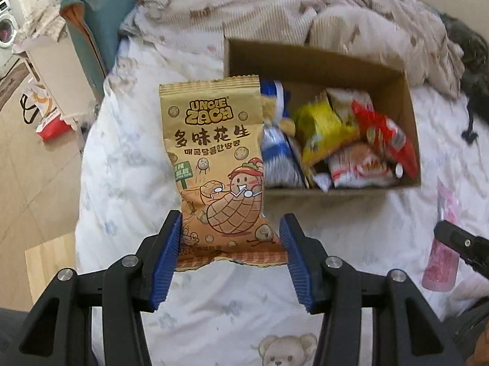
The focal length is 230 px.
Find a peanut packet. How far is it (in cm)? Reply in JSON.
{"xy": [214, 159], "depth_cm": 11.6}
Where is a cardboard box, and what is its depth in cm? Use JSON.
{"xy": [412, 129], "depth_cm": 26.1}
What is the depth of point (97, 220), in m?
0.282
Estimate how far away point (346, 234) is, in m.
0.288
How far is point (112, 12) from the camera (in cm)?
44.1
